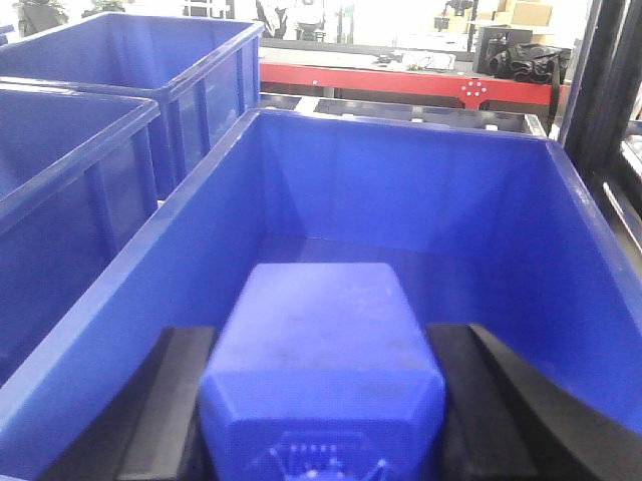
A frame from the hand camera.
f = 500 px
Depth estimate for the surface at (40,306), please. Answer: Depth: 45.7cm.
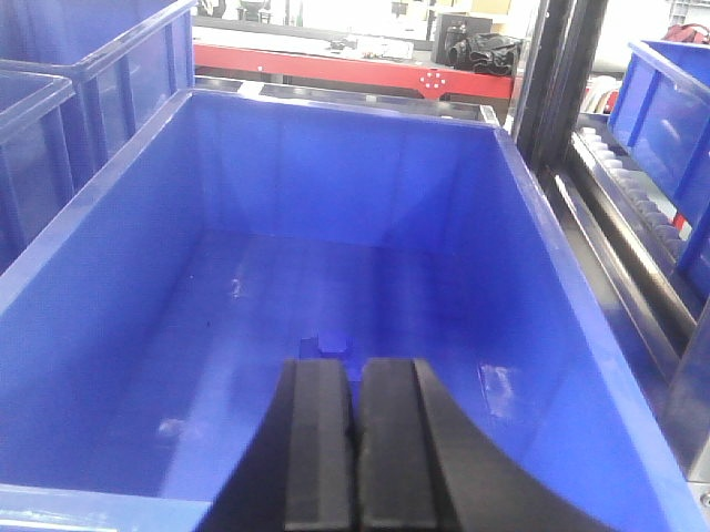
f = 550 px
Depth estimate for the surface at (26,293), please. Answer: Depth: 31.4cm.
